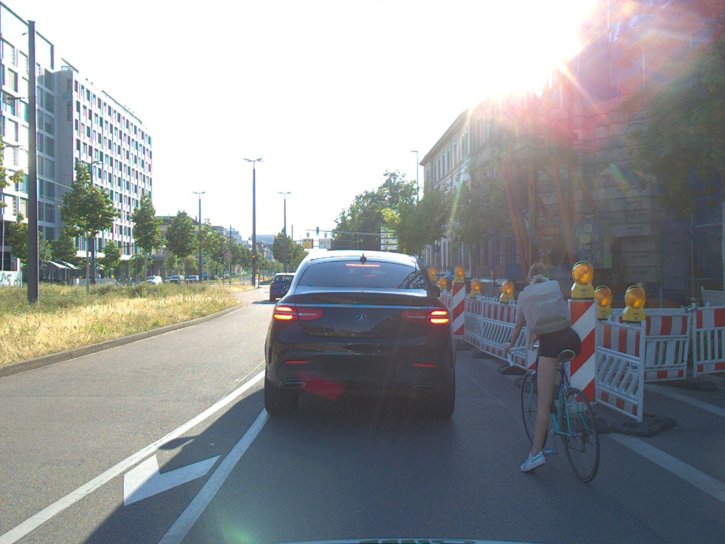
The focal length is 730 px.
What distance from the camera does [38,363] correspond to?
1110 cm

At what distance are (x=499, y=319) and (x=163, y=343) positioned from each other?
6.96 metres

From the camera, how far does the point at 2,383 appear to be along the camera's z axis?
980 cm

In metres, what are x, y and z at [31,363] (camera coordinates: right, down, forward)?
(-4.85, 1.28, 10.84)

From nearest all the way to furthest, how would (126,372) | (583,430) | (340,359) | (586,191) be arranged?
1. (583,430)
2. (340,359)
3. (126,372)
4. (586,191)

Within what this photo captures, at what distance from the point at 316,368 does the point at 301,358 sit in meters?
0.18

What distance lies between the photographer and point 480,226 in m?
32.1

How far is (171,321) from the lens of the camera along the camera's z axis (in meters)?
19.9

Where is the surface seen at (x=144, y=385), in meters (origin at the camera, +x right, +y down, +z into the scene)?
(-2.89, 1.43, 9.77)

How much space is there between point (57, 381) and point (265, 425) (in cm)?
408

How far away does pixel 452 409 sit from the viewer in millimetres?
7702

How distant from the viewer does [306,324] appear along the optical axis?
6835mm

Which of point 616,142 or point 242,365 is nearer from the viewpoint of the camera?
point 242,365

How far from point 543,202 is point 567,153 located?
180 cm

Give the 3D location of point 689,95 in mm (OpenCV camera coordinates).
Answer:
(5236, -2692, 11581)

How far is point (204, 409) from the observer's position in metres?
8.21

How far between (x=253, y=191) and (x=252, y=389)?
65603mm

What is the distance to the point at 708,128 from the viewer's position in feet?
36.5

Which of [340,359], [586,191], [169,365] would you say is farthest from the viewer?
[586,191]

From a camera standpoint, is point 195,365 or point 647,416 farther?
point 195,365

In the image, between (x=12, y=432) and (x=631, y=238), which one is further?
(x=631, y=238)

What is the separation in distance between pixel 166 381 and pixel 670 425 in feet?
21.1

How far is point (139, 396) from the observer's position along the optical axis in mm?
8824
